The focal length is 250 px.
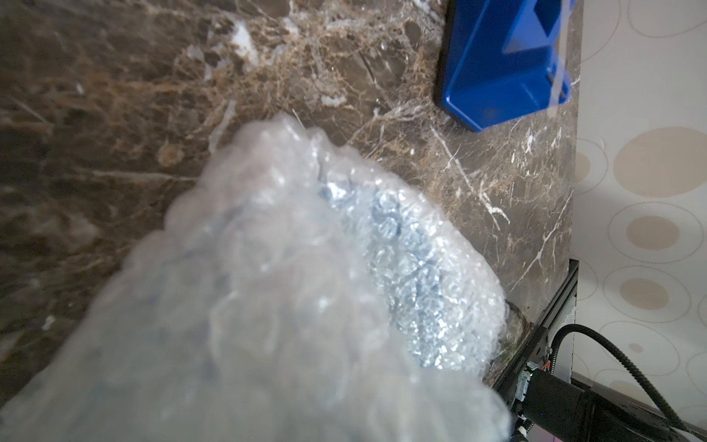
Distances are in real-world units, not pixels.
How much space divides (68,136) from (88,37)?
3.0 centimetres

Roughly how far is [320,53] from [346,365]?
132mm

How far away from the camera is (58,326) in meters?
0.080

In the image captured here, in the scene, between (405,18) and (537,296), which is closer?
(405,18)

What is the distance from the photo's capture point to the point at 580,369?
595mm

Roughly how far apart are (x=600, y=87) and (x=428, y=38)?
1.529 feet

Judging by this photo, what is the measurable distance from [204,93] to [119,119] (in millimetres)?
29

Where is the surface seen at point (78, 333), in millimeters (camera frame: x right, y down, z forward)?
(-89, 35, 81)

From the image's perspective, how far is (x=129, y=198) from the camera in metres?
0.087

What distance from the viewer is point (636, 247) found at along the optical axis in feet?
1.479

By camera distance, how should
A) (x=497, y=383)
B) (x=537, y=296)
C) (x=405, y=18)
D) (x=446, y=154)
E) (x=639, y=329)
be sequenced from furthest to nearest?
1. (x=639, y=329)
2. (x=537, y=296)
3. (x=497, y=383)
4. (x=446, y=154)
5. (x=405, y=18)

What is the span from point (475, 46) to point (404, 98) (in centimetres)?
5.6

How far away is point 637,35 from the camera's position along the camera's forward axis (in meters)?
0.383

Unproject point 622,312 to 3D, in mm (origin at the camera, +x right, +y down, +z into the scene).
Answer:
(544, 170, 492)

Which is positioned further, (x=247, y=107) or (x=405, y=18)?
(x=405, y=18)

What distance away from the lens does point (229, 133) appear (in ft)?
0.341

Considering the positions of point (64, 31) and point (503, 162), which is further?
point (503, 162)

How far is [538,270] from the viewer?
1.214 feet

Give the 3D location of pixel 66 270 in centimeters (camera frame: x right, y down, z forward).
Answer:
(-9.2, 1.5, 7.9)

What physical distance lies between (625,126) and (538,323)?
34.6 centimetres

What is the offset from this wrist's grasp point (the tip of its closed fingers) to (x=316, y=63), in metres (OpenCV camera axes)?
(-0.017, -0.124, 0.029)

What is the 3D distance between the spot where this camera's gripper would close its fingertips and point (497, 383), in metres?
0.322

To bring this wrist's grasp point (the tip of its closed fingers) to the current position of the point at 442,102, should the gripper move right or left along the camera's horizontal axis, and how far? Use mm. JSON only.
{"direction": "right", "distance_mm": 67}

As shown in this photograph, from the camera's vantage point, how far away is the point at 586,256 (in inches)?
19.94

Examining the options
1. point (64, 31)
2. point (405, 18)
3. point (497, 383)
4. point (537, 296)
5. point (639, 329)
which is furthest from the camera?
point (639, 329)

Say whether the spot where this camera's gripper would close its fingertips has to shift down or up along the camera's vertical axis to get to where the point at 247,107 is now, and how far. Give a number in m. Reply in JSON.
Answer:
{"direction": "up", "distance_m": 0.096}

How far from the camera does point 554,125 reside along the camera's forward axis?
34.6 cm
